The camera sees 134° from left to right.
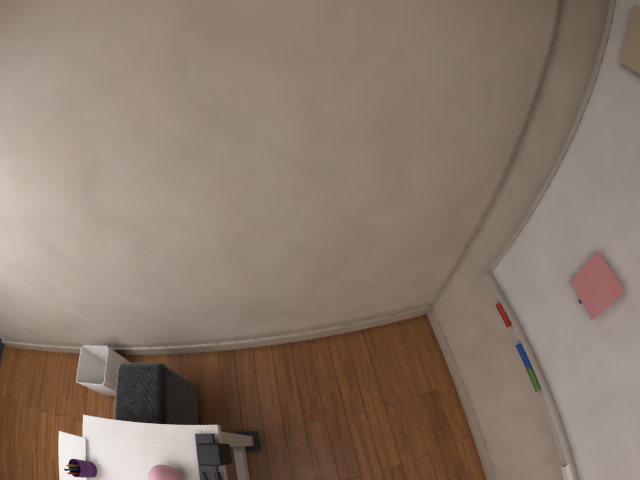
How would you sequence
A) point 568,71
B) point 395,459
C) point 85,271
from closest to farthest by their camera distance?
point 568,71 < point 85,271 < point 395,459

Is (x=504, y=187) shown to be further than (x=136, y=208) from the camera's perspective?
Yes

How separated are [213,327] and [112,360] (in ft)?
2.846

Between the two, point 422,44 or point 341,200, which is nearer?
point 422,44

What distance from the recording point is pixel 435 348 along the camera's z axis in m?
1.887

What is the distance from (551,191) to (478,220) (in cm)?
55.3

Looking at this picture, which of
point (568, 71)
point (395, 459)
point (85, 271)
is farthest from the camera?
point (395, 459)

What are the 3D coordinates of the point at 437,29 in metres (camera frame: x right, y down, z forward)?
(0.352, -0.631, 0.594)

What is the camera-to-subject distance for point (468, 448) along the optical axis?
132.7 centimetres

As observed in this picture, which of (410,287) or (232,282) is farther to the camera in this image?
(410,287)

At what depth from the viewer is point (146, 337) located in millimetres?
1600

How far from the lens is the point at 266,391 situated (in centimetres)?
167.2

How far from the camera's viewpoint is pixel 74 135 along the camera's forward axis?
0.580 metres

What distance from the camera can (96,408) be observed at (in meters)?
1.365

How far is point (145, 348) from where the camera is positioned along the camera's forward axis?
168.4 centimetres

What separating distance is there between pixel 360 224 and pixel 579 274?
93.7 centimetres

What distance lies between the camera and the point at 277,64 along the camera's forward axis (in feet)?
2.061

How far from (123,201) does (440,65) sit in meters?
1.189

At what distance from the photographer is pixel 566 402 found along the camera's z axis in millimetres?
667

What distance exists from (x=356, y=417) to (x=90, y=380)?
2.005 m

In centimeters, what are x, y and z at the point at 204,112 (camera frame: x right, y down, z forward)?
(-33.4, -36.8, 68.2)

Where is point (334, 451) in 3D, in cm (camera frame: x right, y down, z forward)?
(9.4, 136.8, 139.7)

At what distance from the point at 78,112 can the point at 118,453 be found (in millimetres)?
1355
